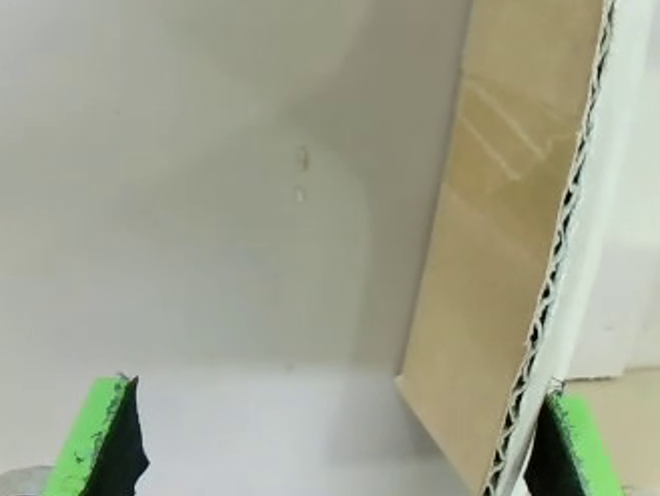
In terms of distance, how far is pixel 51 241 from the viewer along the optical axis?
25.9 centimetres

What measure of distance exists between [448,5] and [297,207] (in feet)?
0.325

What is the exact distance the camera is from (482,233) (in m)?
0.255

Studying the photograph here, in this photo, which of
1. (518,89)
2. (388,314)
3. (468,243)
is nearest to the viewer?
(518,89)

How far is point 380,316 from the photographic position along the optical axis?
0.313 m

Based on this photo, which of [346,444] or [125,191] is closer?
[125,191]

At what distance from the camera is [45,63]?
23.5cm

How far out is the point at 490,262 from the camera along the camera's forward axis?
24.7 cm

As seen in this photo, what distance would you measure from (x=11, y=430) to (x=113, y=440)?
193 mm

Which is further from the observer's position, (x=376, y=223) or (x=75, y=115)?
(x=376, y=223)

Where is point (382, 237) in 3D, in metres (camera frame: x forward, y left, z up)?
(0.299, -0.021, 0.004)

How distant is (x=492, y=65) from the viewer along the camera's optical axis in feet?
0.832

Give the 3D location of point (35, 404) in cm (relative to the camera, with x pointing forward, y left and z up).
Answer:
(28.1, 12.1, -6.6)

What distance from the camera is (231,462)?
1.047 feet

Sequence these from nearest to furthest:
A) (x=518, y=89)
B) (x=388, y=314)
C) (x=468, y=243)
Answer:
(x=518, y=89)
(x=468, y=243)
(x=388, y=314)

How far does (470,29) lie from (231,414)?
0.189 meters

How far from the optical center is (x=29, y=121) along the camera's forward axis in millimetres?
241

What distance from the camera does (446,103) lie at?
0.286 meters

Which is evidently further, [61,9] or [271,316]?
[271,316]

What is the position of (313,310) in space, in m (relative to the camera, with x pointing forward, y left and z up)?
(0.302, 0.007, -0.026)

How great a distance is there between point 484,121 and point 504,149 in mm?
24
